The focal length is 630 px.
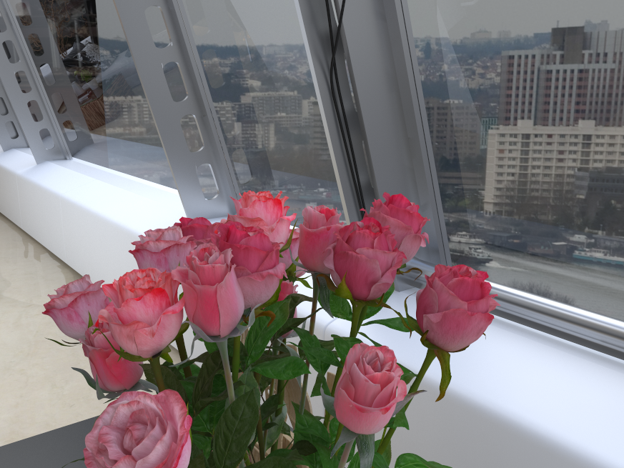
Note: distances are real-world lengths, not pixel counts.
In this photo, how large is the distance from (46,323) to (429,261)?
2.74m

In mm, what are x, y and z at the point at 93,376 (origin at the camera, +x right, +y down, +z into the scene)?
(-174, 113, 503)

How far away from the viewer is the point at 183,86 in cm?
368

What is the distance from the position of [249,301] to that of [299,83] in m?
2.42

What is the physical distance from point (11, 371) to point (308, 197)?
6.21 feet

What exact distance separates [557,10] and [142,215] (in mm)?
2998

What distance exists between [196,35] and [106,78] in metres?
1.63

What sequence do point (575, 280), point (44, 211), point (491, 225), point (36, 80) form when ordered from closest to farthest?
point (575, 280) → point (491, 225) → point (44, 211) → point (36, 80)

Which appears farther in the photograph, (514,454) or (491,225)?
(491,225)

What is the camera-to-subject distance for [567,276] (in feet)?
6.74

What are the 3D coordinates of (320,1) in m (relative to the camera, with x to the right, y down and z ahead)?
(0.03, -0.77, 2.08)

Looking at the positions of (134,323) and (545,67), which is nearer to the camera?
(134,323)

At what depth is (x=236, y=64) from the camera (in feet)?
10.2

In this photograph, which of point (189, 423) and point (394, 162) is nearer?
point (189, 423)

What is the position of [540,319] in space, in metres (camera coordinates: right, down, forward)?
(0.72, 0.27, 2.02)

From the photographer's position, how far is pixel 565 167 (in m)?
1.88

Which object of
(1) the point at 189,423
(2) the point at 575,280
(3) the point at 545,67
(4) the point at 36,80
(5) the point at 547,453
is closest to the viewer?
(1) the point at 189,423

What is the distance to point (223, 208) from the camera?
3767 mm

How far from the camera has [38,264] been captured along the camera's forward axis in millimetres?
5388

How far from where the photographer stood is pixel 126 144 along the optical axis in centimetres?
491

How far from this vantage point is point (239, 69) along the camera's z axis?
3.10 meters

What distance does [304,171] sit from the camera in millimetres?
3034

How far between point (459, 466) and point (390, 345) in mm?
439
